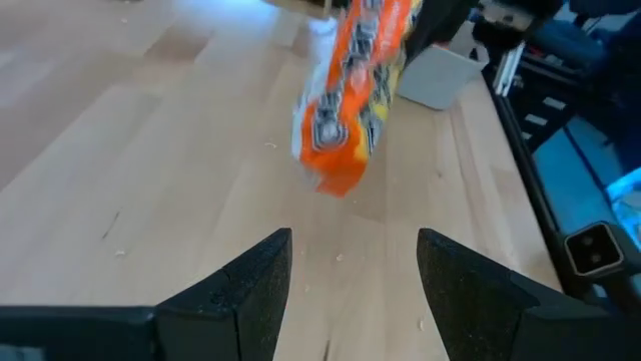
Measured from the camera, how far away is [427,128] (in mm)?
420

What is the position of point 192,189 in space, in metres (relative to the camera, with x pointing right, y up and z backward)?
(-0.106, -0.004, -0.263)

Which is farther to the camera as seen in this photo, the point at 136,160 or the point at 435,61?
the point at 435,61

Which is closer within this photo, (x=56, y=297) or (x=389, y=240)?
(x=56, y=297)

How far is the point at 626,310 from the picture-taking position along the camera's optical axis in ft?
0.921

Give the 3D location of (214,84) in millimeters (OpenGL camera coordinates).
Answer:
(-117, 107, -349)

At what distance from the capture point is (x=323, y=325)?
0.748 ft

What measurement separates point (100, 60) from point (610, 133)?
3447 millimetres

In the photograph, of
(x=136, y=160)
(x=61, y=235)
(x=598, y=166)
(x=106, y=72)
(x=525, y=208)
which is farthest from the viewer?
(x=598, y=166)

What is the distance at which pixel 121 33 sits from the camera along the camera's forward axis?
35.5 cm

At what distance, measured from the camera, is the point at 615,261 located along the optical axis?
0.937 ft

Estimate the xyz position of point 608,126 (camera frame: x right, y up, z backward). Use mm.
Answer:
(2351, 472, -2648)

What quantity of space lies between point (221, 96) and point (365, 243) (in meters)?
0.211

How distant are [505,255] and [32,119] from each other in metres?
0.439

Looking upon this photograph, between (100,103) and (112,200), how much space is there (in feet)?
0.351

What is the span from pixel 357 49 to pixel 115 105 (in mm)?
238

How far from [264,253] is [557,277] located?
1.180 ft

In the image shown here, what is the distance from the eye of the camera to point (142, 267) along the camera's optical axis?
0.708ft

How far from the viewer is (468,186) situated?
0.373 metres

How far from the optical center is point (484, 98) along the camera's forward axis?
1.718 ft

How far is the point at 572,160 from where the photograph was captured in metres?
2.300

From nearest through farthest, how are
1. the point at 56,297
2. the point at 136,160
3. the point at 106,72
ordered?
the point at 56,297, the point at 136,160, the point at 106,72
